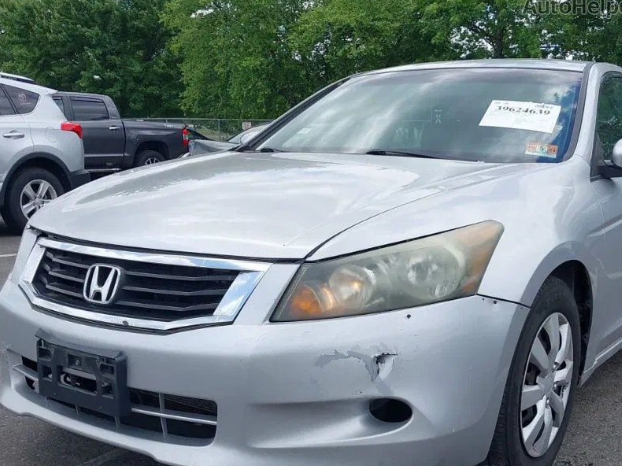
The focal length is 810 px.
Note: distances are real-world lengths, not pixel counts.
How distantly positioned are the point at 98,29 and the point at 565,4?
76.0 feet

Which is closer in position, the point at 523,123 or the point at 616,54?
the point at 523,123

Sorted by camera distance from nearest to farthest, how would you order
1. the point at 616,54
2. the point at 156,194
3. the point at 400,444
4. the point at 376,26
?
1. the point at 400,444
2. the point at 156,194
3. the point at 616,54
4. the point at 376,26

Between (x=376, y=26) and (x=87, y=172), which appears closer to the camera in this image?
(x=87, y=172)

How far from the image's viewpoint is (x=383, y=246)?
7.53 ft

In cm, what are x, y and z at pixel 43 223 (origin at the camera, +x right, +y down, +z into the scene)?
(-91, -3, 281)

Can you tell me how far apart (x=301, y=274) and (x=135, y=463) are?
3.89 feet

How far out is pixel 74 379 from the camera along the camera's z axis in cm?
244

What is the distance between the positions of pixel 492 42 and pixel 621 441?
1291 inches

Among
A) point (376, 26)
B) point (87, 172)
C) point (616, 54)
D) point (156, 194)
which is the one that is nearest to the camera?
point (156, 194)

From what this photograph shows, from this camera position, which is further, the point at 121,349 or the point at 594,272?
the point at 594,272

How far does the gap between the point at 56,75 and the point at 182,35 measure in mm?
7472

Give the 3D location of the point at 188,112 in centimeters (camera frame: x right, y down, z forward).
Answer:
(-682, -674, 4600)

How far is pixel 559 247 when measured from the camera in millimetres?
2643

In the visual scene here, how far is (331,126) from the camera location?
12.4 feet

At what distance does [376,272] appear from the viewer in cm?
226

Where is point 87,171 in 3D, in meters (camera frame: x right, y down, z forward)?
(-2.60, -0.71, 9.62)

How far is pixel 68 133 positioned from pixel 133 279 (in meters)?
7.48

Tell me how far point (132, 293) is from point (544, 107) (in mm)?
1981

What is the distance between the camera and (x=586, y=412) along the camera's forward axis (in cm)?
347

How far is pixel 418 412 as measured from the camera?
7.20 feet

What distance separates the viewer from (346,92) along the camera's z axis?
13.5ft

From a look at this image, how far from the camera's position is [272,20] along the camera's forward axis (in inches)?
1565
